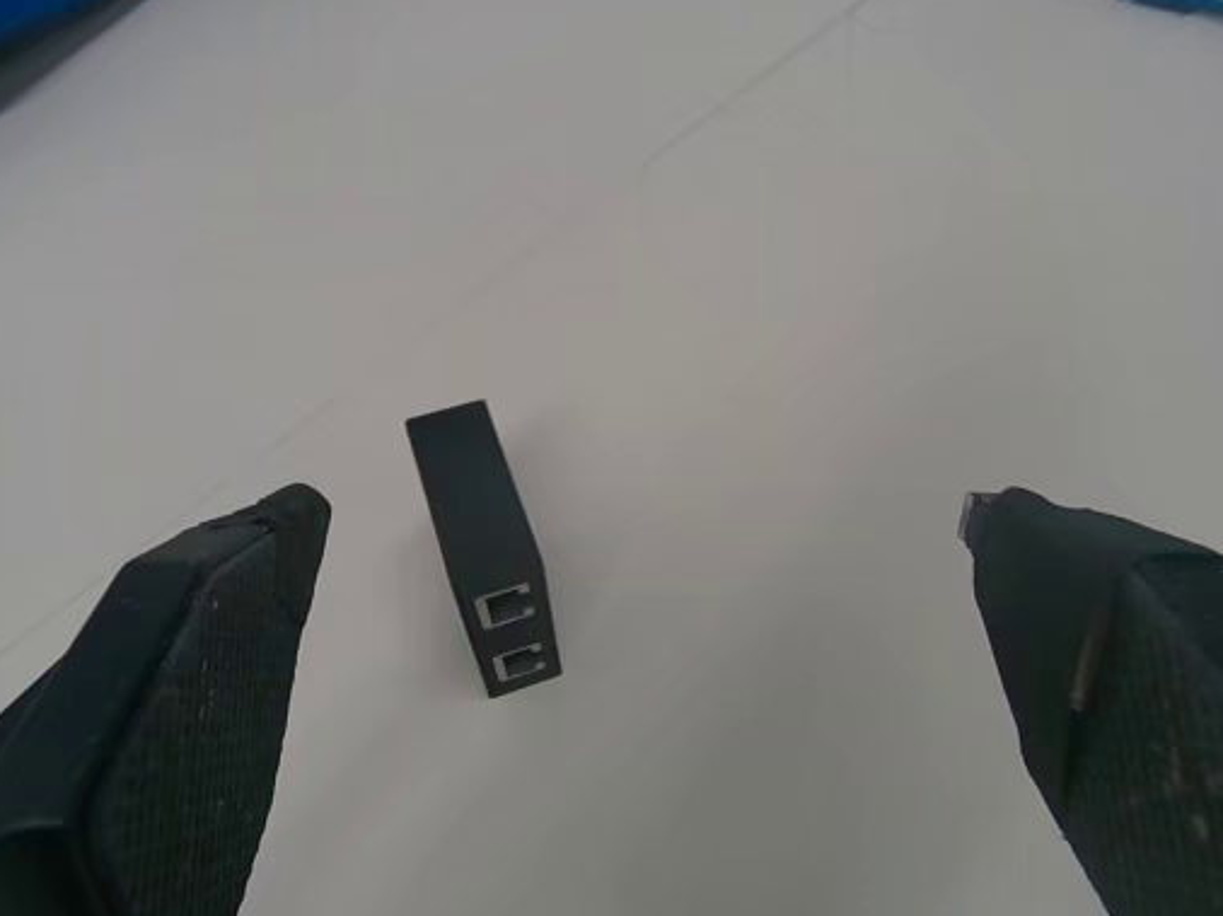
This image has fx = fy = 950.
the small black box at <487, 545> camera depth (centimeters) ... 17.9
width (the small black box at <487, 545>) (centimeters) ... 1.7
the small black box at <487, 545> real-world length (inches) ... 2.4
